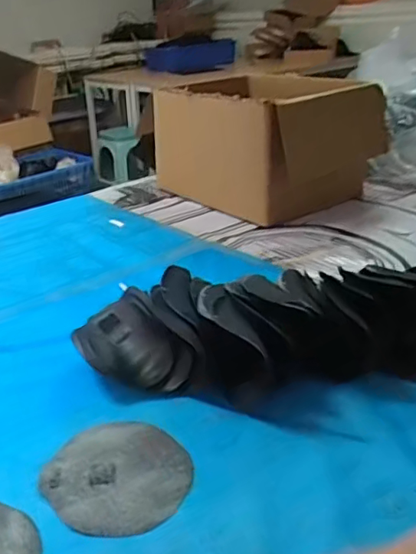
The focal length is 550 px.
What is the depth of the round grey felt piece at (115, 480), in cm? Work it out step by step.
Edges: (37, 480), (193, 480)
True span ~ 16.4 cm
Apparent span = 193 - 37 = 156 px
Depth = focal length * true span / apparent span = 550 * 16.4 / 156 = 57.8 cm
